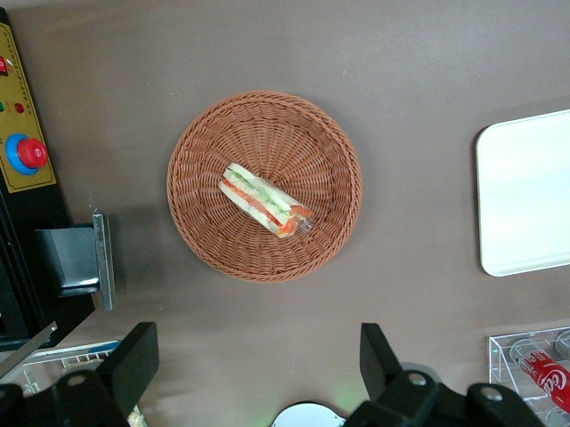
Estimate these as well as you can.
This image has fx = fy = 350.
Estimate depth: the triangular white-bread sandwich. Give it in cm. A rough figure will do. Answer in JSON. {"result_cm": 48}
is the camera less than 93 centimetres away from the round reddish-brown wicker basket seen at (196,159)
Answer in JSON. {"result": true}
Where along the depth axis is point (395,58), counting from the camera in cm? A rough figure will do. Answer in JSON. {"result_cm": 52}
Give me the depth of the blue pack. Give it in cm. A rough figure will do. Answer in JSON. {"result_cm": null}
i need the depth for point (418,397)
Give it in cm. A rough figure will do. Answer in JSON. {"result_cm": 10}
